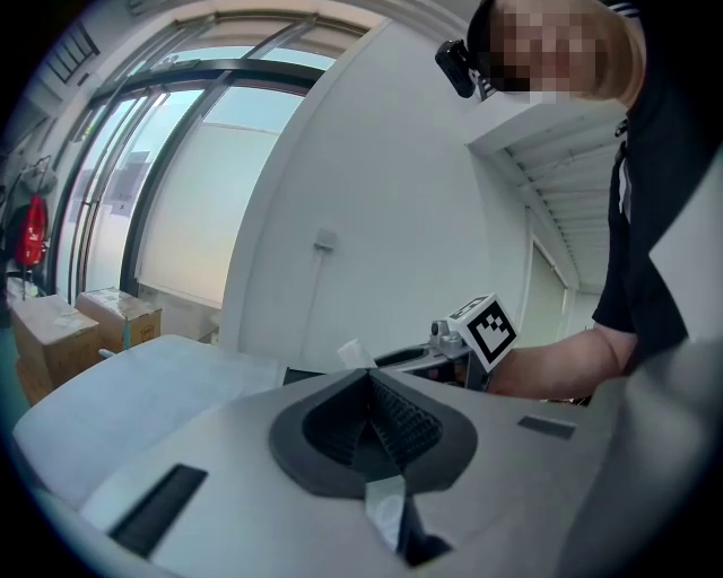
[request] Which is closest to the camera between point (408,367) and point (267,142)?
[reply] Point (408,367) is nearer.
[request] Let me know the depth of point (390,304).
[reply] Depth: 0.880 metres.
[request] I'd like the distance from the camera to point (241,252).
[reply] I'd estimate 0.620 metres.
[request] What depth would a depth sensor at the camera report for point (311,277)?
[reply] Around 0.742 metres.
[request] How far away does point (351,222) sit from the point where this was shot?
[reply] 0.786 metres, roughly.
